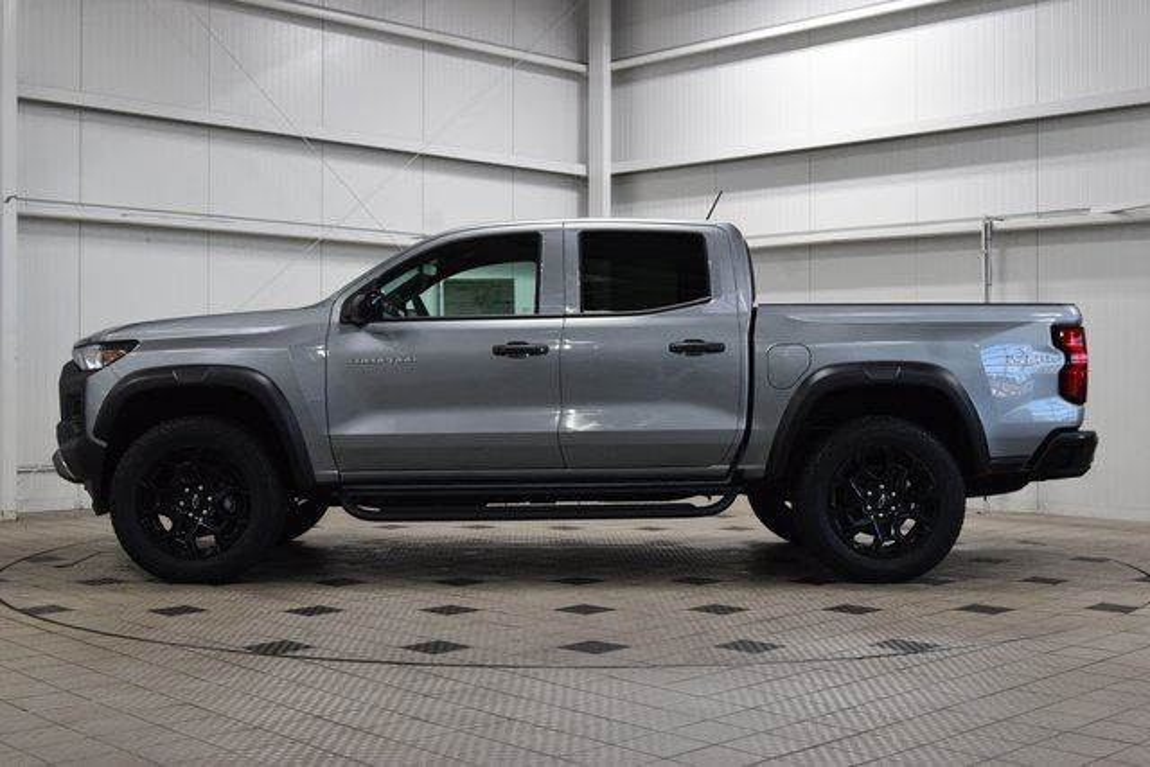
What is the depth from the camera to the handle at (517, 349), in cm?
716.5
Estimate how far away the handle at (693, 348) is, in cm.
718.5
